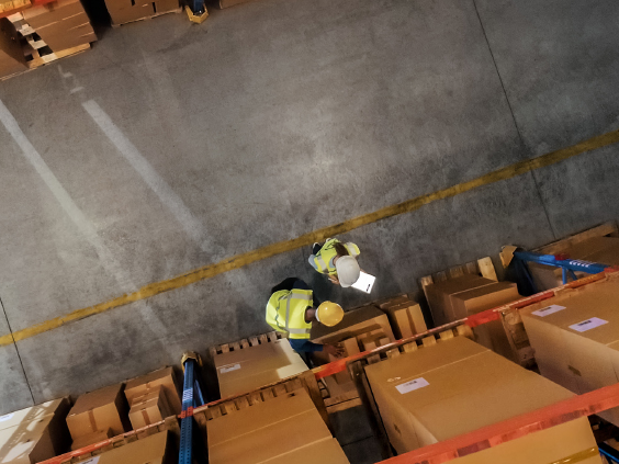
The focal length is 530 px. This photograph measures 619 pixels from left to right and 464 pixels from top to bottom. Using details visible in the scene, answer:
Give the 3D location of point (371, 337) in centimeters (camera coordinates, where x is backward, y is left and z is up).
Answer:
(-523, -59, -102)

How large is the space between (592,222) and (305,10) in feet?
14.3

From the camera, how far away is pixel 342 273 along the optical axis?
4.86 meters

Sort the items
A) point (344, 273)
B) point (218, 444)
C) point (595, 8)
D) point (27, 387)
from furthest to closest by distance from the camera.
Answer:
point (595, 8) > point (27, 387) > point (344, 273) > point (218, 444)

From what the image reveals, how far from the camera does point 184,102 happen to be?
20.3ft

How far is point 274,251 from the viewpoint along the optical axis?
20.4ft

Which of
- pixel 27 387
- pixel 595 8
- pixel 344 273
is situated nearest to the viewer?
pixel 344 273

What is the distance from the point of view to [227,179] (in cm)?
622

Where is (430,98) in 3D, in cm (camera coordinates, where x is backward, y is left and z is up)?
(-662, -145, 162)

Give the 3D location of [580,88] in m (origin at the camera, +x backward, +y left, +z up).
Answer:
(-6.96, -3.34, 1.79)

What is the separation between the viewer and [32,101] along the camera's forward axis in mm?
5949

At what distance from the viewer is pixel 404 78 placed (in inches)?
259

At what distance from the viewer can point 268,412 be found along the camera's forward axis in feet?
13.2

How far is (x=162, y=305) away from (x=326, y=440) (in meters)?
3.26

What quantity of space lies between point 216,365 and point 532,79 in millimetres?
5126

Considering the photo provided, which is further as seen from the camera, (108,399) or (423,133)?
(423,133)

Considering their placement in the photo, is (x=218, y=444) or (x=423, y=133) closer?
(x=218, y=444)

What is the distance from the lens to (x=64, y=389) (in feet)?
19.5

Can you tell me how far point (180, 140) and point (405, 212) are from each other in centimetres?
281

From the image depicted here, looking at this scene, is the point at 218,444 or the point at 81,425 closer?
the point at 218,444

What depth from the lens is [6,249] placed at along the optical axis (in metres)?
5.92

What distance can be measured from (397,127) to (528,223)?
1.97 meters

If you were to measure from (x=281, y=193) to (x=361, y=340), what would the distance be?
6.66ft
